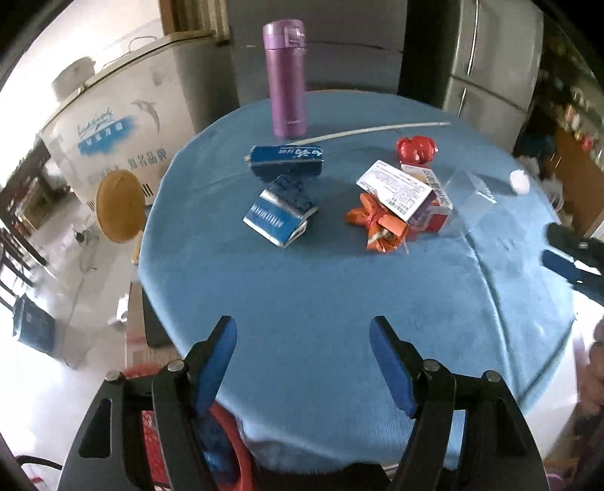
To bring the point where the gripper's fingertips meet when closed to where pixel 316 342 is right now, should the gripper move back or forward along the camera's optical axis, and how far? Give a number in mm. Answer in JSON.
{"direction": "forward", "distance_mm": 54}

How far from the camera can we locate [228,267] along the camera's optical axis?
226 millimetres

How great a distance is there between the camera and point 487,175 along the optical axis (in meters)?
0.32

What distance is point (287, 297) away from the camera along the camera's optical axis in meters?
0.21

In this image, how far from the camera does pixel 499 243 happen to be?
233 millimetres

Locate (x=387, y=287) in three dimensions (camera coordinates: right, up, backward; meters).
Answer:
(0.081, -0.026, -0.210)

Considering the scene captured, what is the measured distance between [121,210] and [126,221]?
6.0 centimetres

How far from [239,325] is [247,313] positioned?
1.3 centimetres

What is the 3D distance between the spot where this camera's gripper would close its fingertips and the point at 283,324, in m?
0.07

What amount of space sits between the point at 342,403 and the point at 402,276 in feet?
0.43

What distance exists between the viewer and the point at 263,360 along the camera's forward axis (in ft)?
0.58

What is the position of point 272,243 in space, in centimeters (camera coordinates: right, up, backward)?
(-3.1, 1.7, -24.1)

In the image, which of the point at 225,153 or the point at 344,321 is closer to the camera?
the point at 344,321

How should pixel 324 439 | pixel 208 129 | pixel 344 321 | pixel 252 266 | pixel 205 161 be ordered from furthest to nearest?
pixel 208 129
pixel 205 161
pixel 252 266
pixel 344 321
pixel 324 439

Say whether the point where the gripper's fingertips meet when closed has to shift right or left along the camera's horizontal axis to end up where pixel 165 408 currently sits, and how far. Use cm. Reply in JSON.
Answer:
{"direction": "left", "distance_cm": 4.1}

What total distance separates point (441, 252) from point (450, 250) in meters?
0.01

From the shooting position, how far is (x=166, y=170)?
0.92 m

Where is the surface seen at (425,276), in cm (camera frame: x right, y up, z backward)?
(12.6, -1.7, -21.3)

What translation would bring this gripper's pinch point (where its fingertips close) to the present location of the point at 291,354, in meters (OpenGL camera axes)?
(-0.008, -0.043, -0.049)

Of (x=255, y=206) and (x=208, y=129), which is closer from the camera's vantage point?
(x=255, y=206)

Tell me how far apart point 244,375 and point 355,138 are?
393mm

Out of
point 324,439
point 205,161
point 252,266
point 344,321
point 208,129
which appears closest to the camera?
point 324,439

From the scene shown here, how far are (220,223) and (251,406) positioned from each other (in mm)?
198

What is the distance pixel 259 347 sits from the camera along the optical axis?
18.3cm

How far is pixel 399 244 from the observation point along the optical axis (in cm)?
23.4

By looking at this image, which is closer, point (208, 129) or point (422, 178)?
point (422, 178)

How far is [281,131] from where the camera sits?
1.163 ft
